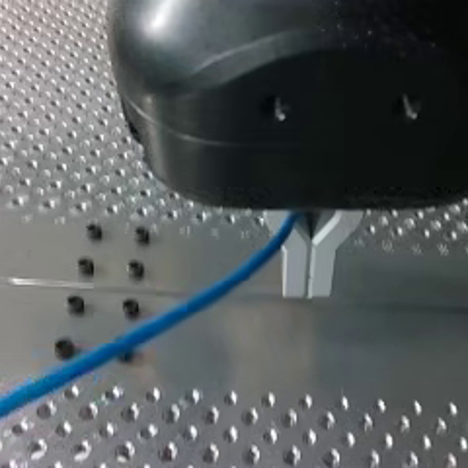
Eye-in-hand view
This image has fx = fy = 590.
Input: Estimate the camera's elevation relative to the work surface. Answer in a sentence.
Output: The camera is at 27.2cm.
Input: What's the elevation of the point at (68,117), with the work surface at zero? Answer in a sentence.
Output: Its height is 0.0cm.
